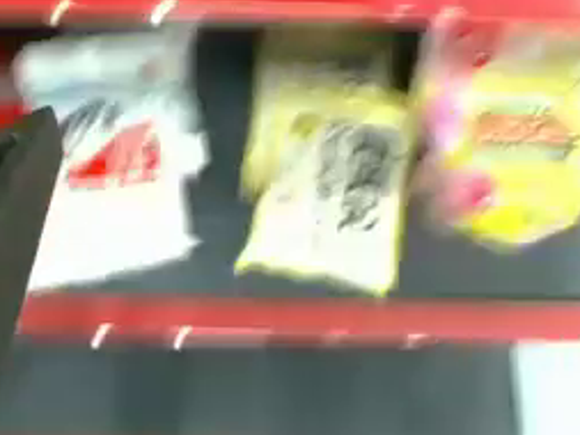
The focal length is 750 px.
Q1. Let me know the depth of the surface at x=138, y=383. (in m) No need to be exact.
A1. 1.05 m

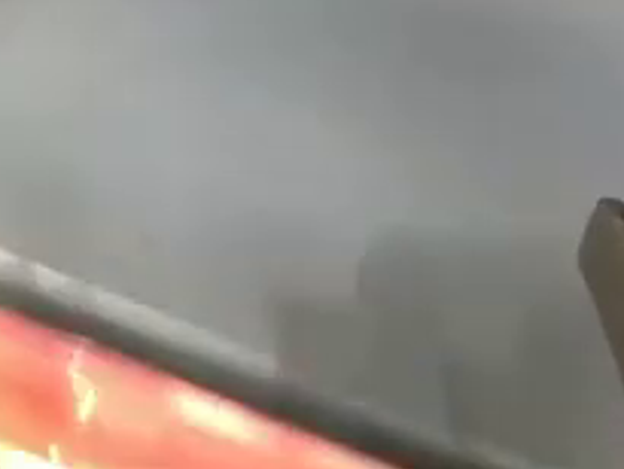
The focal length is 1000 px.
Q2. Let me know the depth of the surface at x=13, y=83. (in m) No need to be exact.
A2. 0.20 m

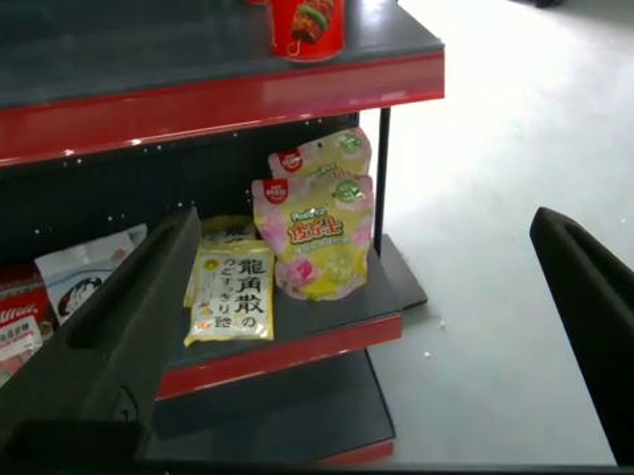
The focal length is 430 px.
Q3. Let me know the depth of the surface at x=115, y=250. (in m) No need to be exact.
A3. 0.72 m

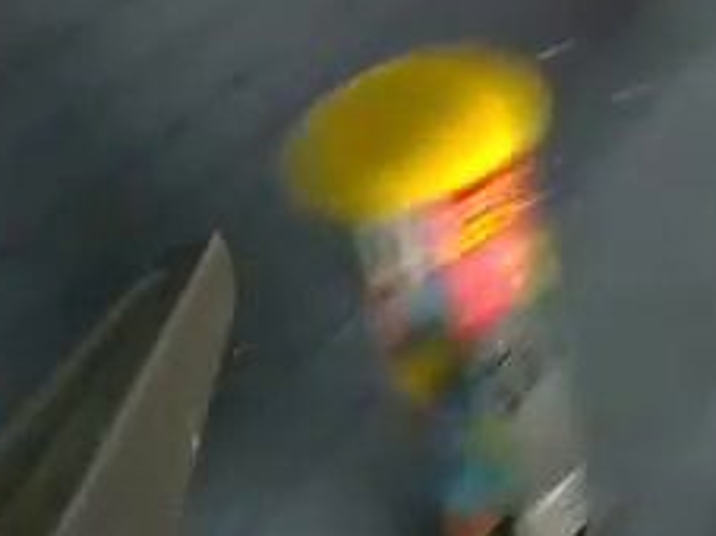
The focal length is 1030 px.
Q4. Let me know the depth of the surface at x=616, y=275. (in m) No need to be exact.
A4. 0.55 m

